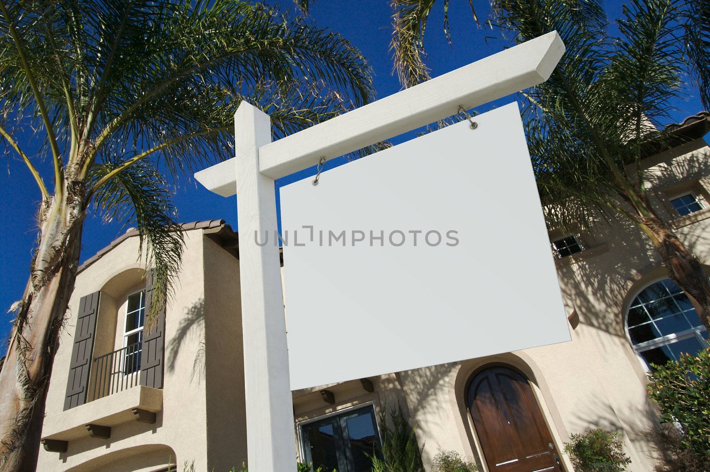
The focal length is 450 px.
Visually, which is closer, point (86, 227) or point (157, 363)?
point (86, 227)

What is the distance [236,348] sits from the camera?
984 cm

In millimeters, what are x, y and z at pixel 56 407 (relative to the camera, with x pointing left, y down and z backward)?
(6349, 3634, -9477)

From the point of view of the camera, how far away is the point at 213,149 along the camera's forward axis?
5.64m

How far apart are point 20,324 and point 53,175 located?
5.54 ft

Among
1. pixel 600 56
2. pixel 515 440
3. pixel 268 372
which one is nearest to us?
pixel 268 372

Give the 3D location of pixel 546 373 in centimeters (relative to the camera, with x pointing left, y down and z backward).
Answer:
(-354, 254, -826)

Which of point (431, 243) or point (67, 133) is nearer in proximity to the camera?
point (431, 243)

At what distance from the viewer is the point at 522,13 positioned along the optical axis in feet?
19.5

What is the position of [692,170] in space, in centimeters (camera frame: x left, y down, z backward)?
(-679, -132, -897)

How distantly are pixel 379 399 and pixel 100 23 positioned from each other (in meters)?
8.45

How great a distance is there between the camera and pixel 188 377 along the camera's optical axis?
8539 millimetres

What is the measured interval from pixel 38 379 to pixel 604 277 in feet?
29.6

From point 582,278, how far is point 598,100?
3.74m

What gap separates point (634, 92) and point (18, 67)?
7942mm

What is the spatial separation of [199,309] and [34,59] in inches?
223

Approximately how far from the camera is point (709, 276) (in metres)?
8.28

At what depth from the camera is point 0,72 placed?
15.8 feet

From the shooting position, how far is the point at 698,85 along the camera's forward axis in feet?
17.5

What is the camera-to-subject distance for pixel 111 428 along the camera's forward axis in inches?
345

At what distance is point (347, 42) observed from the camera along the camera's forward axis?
5707mm

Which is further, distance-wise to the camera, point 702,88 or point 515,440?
point 515,440

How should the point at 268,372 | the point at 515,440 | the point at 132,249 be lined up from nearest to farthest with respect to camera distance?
the point at 268,372 → the point at 515,440 → the point at 132,249
